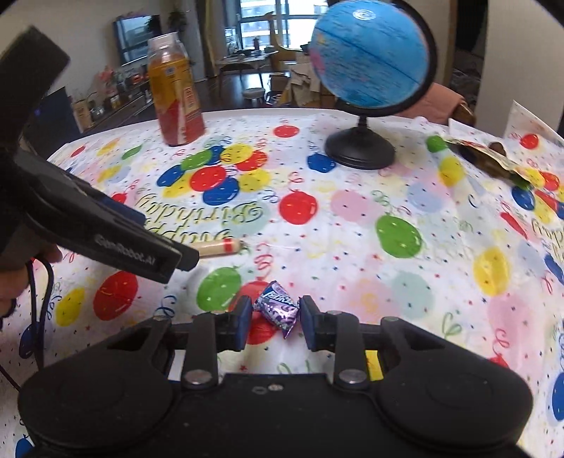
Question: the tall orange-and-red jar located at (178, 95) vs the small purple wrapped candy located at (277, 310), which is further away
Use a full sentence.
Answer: Looking at the tall orange-and-red jar located at (178, 95) and the small purple wrapped candy located at (277, 310), the one further back is the tall orange-and-red jar.

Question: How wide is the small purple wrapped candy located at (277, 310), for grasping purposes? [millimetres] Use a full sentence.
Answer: The small purple wrapped candy located at (277, 310) measures 19 millimetres across.

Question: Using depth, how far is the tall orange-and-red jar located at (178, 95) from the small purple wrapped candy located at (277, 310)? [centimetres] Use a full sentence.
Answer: From the tall orange-and-red jar located at (178, 95) to the small purple wrapped candy located at (277, 310) it is 34.0 centimetres.

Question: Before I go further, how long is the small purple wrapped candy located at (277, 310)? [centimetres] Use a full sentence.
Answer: At its longest, the small purple wrapped candy located at (277, 310) measures roughly 2.7 centimetres.

